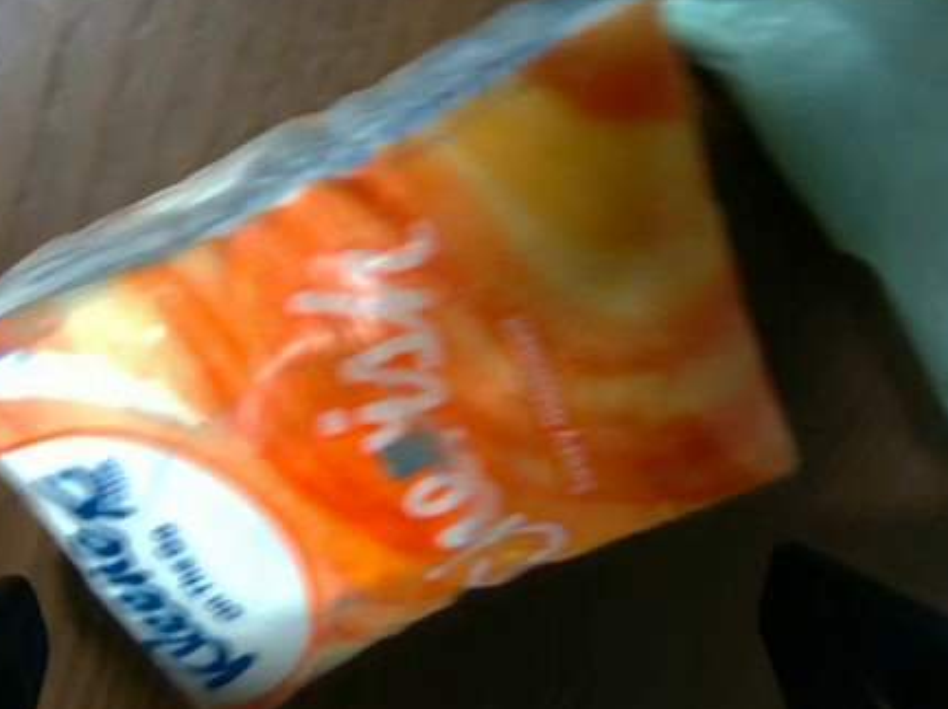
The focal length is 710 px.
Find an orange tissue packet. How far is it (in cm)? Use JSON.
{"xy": [388, 364], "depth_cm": 6.3}
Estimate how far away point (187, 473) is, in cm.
6.4
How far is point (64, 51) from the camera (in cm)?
7.7
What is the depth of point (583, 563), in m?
0.11
